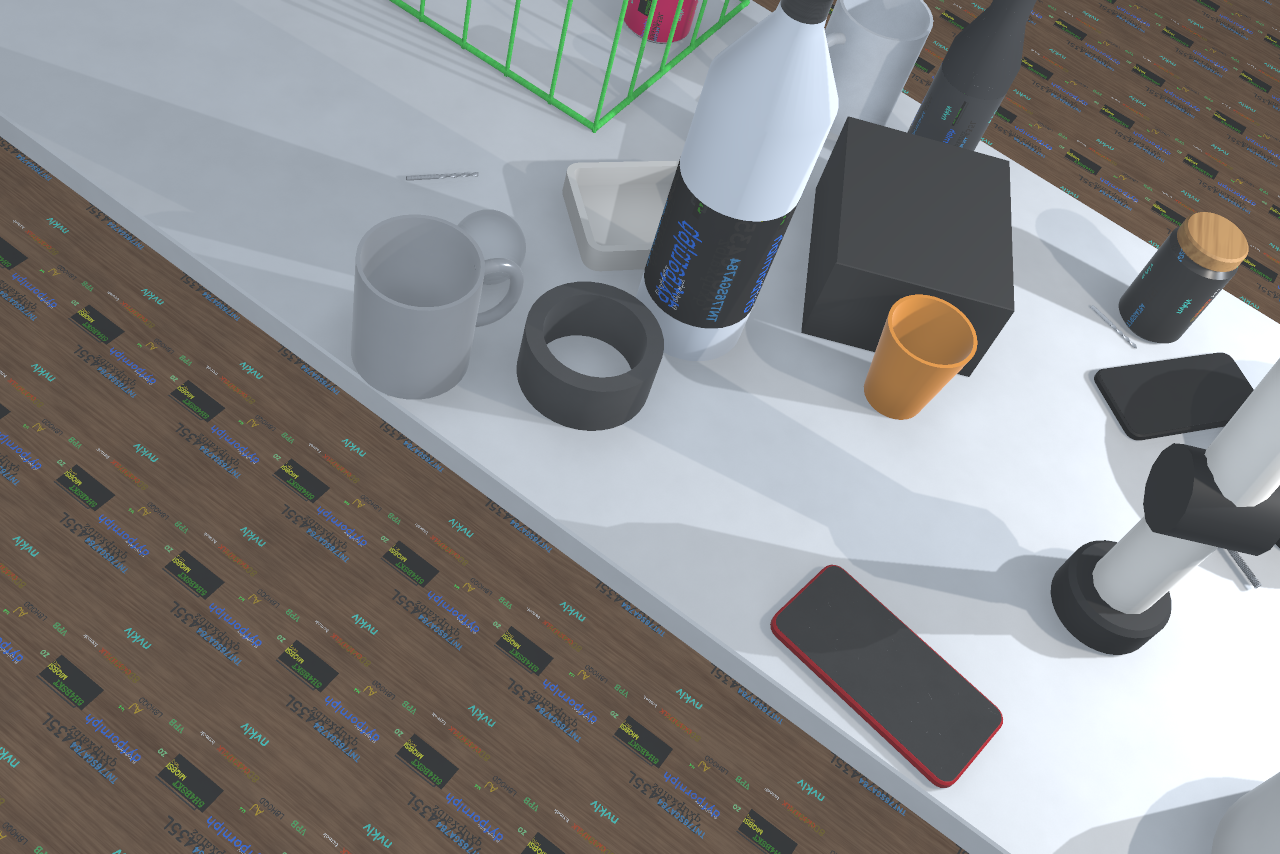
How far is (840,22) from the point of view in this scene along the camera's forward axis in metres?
1.12

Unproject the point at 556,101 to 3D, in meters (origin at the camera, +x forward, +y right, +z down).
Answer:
(1.125, -0.073, -0.283)

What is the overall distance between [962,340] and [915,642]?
0.24 m

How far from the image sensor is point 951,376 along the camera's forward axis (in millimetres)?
958

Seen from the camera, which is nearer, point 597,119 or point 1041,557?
point 1041,557

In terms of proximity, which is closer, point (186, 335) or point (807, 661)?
point (807, 661)

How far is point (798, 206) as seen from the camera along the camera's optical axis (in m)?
1.12

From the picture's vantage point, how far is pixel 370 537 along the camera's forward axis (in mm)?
1613

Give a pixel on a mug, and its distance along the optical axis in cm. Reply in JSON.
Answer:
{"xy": [874, 56], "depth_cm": 111.8}

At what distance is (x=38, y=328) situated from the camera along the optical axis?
5.530 feet

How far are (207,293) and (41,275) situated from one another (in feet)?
0.70

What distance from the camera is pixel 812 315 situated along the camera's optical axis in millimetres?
1019

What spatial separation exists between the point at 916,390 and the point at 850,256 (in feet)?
0.37

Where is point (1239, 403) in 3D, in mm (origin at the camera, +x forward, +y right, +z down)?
(1087, 504, -20)

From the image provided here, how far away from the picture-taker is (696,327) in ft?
3.17

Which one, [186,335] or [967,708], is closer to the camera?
[967,708]

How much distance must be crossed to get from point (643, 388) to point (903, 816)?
2.812ft

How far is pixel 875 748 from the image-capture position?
2.758ft
